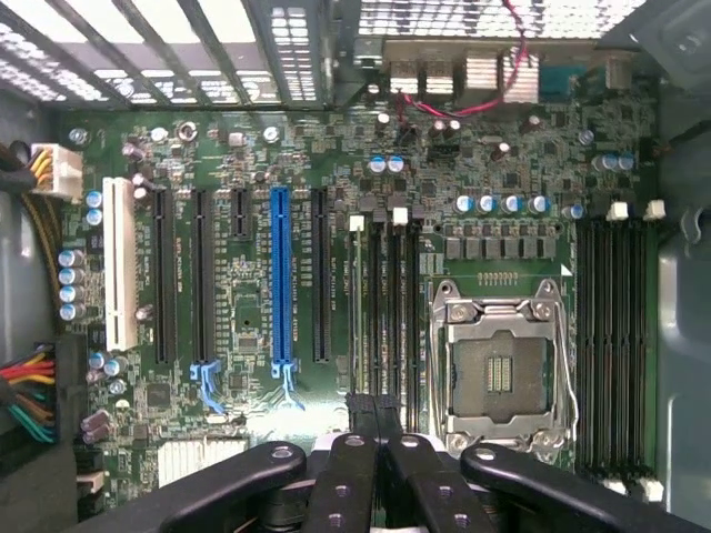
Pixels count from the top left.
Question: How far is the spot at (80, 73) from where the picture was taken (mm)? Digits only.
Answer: 185

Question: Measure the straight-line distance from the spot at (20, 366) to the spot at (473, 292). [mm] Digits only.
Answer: 219

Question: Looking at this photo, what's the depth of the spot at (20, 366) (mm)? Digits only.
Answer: 190

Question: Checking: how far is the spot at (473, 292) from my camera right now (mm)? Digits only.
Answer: 237

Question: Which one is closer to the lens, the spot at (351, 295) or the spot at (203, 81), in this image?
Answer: spot at (203, 81)

